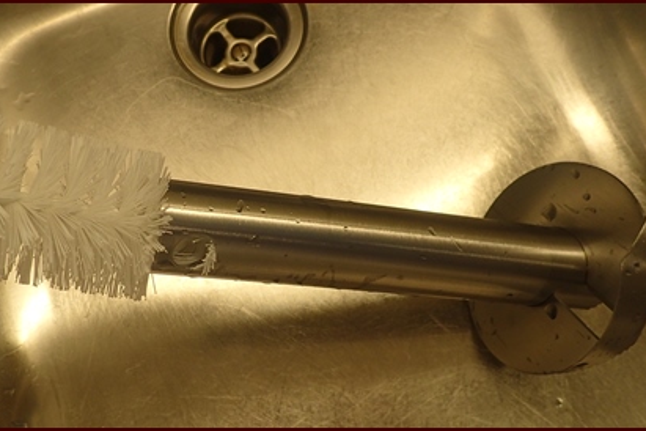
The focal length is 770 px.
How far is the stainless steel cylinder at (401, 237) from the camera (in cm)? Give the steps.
Edges: (168, 226), (587, 262)
True size ≈ 25.7 cm
Size in the image = √((587 - 168)² + (262 - 226)²) = 421 px
Distance from the camera = focal length × true size / size in the image = 770 × 25.7 / 421 = 47.0 cm
